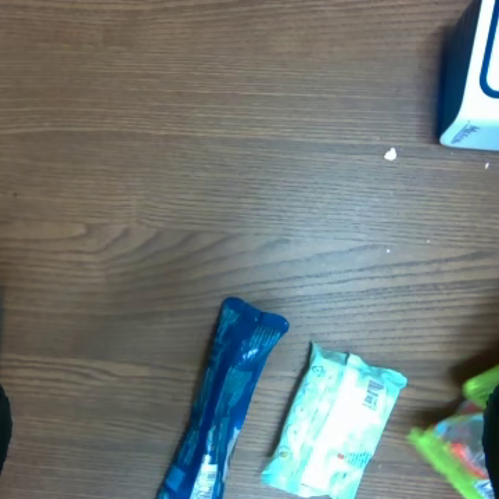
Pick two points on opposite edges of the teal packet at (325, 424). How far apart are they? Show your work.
True size ~ 7.5 cm
Endpoints: (290, 411), (376, 445)
Apparent size = sqrt((376 - 290)**2 + (445 - 411)**2) = 92 px
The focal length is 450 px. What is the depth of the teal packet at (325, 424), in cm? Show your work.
Distance from the camera = focal length * true size / apparent size = 450 * 7.5 / 92 = 36.7 cm
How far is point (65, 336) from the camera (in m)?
0.411
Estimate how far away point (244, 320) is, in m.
0.385
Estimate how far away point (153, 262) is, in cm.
41.4
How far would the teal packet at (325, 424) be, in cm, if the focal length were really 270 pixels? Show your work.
Distance from the camera = focal length * true size / apparent size = 270 * 7.5 / 92 = 22.0 cm
